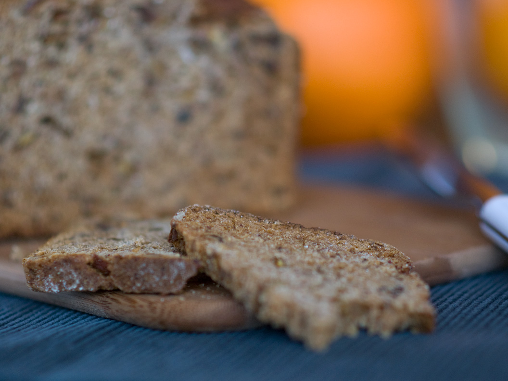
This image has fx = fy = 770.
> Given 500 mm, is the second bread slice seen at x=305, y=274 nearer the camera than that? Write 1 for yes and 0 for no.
1
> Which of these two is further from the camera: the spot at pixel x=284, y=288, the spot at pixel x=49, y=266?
spot at pixel x=49, y=266
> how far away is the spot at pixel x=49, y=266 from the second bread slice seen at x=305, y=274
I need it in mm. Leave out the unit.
93
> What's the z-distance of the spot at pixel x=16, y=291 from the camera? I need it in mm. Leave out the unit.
302
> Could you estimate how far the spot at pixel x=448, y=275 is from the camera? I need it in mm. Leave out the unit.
306
